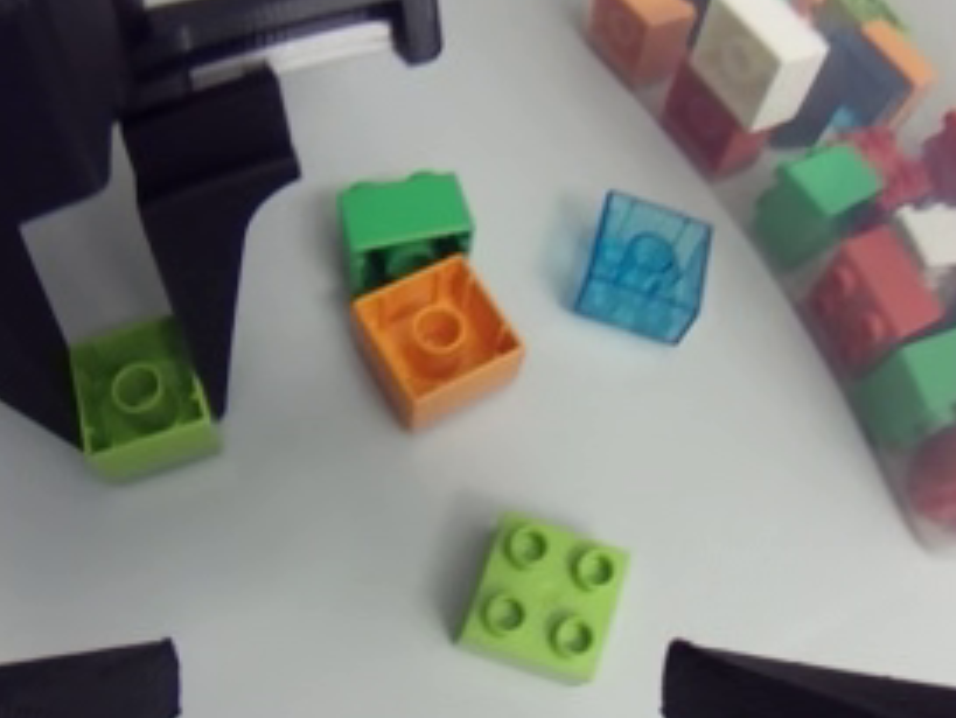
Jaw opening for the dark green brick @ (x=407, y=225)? Approximately 3.4 centimeters
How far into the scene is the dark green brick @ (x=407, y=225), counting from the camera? Approximately 19.1 centimeters
